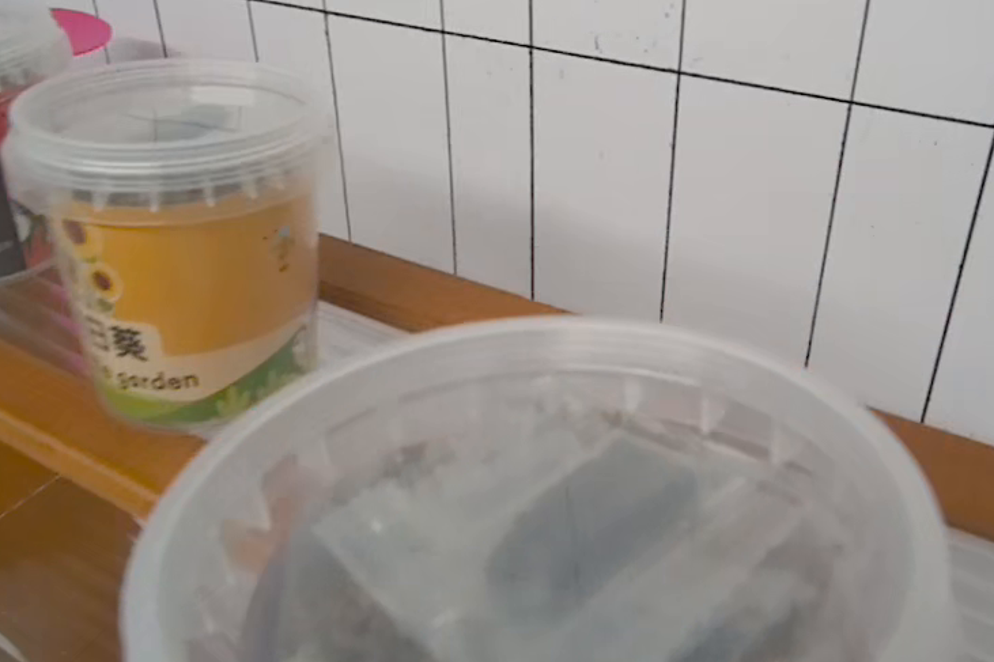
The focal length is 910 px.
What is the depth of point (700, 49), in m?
0.408
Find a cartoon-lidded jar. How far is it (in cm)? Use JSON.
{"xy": [163, 157], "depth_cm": 18.3}
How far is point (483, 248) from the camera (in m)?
0.524
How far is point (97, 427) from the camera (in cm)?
21.3
